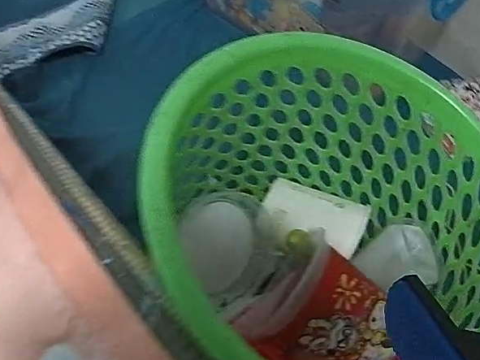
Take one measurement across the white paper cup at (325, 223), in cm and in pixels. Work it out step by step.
Actual size ~ 8.4 cm
Edges: (262, 203), (362, 236)
Apparent size = sqrt((362 - 262)**2 + (236 - 203)**2) = 105 px
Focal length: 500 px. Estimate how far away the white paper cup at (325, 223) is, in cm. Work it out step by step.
Depth = focal length * actual size / apparent size = 500 * 8.4 / 105 = 40.0 cm
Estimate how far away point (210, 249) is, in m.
0.380
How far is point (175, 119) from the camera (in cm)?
26.7
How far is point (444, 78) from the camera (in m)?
0.816
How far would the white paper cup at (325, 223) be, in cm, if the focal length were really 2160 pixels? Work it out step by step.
Depth = focal length * actual size / apparent size = 2160 * 8.4 / 105 = 172.8 cm
